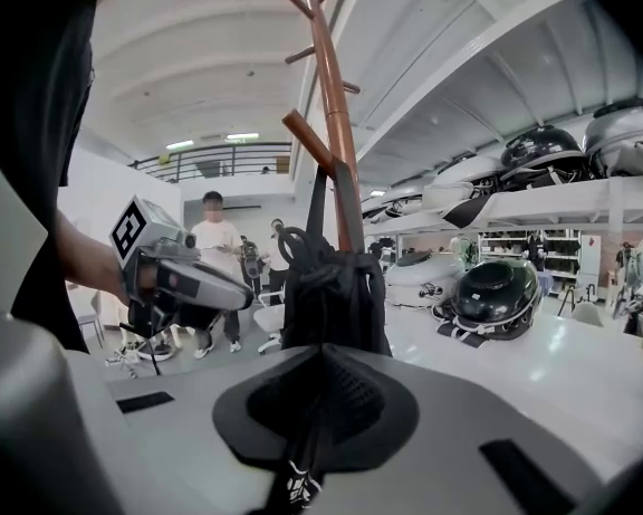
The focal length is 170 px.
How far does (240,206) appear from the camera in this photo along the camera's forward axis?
14.491 ft

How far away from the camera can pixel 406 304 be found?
0.763m

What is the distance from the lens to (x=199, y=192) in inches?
134.78

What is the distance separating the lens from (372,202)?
3.681 feet

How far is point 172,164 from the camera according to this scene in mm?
3228

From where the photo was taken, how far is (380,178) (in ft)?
4.080

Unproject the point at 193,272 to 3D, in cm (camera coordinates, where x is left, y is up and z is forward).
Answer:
(13.6, -1.5, 15.5)

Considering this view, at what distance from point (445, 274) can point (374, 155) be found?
734 mm

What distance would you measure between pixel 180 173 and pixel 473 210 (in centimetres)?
524.7

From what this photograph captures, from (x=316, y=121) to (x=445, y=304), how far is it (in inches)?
69.63

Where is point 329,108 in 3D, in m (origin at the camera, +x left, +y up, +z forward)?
(-0.012, 0.207, 0.194)

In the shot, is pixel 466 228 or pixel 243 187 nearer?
pixel 466 228

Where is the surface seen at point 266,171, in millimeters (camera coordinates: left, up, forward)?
(1443, 2268, 4081)

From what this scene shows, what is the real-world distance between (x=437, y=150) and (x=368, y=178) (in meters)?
0.531

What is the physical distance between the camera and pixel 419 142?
2.333ft

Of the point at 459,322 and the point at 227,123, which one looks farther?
the point at 227,123

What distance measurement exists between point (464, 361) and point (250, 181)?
15.027 feet

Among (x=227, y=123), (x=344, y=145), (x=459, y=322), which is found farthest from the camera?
(x=227, y=123)

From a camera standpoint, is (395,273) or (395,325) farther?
(395,273)

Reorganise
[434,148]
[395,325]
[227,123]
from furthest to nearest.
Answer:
[227,123] > [434,148] > [395,325]

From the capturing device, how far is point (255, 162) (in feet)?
12.976

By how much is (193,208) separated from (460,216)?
494.8cm

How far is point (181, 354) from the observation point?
1485 millimetres
